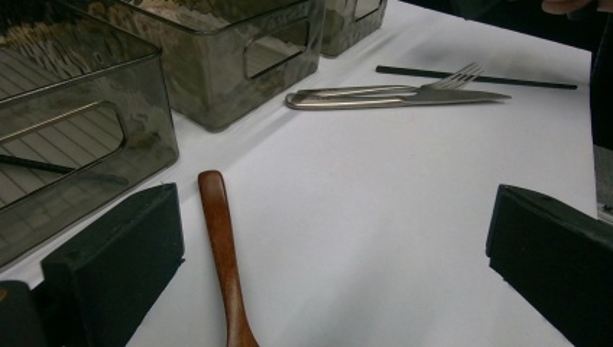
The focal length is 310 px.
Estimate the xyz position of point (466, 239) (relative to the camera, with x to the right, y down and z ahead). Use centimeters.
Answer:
(10.1, 4.2, 19.8)

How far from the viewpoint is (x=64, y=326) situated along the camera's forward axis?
0.053 metres

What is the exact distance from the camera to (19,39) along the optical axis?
290 millimetres

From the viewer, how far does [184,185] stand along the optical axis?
0.205 metres

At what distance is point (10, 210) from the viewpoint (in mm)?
143

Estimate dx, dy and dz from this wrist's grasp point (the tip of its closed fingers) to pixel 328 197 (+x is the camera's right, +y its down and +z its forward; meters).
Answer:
(0.005, 0.008, 0.097)

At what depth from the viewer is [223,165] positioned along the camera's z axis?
0.726 ft

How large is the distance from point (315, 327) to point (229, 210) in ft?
0.274

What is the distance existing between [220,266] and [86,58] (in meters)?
0.187

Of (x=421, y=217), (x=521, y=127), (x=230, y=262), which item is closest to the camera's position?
(x=230, y=262)

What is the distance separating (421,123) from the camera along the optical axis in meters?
0.283

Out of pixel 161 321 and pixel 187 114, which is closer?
pixel 161 321

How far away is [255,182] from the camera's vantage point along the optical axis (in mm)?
213

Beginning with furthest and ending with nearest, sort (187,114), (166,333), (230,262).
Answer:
(187,114), (230,262), (166,333)

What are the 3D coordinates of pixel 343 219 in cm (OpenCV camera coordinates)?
(2.3, 2.9, 19.9)

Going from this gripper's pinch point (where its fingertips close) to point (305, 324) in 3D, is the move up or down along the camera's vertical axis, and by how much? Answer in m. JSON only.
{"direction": "down", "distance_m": 0.066}

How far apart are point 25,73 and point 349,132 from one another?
0.949 ft

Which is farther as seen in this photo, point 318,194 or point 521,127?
point 521,127

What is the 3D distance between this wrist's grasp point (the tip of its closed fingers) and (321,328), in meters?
0.078

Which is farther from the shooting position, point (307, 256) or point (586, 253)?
point (307, 256)

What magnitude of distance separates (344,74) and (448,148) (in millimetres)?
136

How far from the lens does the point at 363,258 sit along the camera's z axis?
0.181 metres

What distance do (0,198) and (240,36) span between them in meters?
0.174

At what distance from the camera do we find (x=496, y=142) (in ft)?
0.902

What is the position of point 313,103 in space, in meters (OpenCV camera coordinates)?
(0.006, -0.062, 0.279)

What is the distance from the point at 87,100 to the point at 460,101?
1.005 ft

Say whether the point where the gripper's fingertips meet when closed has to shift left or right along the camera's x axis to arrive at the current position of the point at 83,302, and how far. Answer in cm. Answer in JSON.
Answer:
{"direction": "left", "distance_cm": 4.8}
